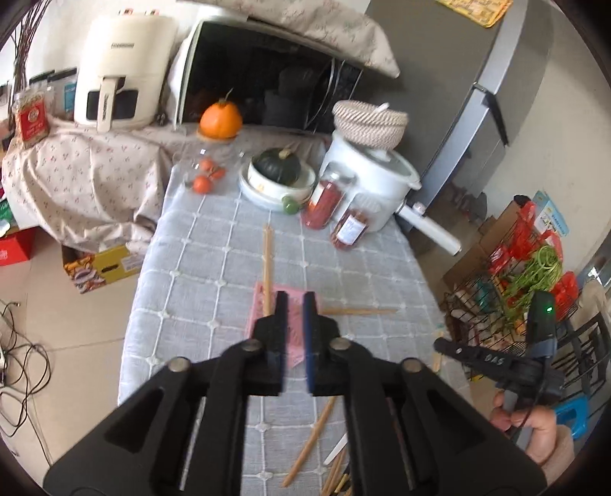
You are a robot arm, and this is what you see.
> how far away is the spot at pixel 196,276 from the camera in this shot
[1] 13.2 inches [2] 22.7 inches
1
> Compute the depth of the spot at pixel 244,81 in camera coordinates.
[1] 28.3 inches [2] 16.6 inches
2
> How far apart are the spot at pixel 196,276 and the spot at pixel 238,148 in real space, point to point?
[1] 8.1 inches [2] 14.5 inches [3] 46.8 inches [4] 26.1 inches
2
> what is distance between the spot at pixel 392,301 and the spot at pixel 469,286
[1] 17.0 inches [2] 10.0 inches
1
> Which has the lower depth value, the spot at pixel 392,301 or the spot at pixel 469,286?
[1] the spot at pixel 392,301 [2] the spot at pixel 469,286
1
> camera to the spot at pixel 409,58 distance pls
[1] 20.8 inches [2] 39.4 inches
1
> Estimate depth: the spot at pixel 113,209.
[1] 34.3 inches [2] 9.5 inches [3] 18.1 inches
3
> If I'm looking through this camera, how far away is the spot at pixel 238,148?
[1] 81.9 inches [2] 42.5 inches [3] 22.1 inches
3
